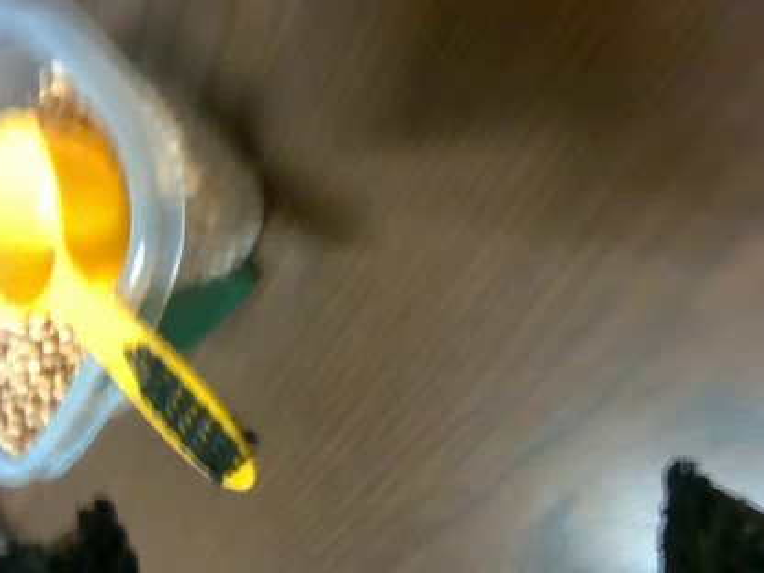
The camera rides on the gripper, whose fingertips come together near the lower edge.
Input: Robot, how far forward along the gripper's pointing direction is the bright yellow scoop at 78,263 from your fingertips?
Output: 3.9 in from the fingertips.
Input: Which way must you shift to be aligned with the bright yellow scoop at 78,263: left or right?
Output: For the bright yellow scoop at 78,263, it's left.
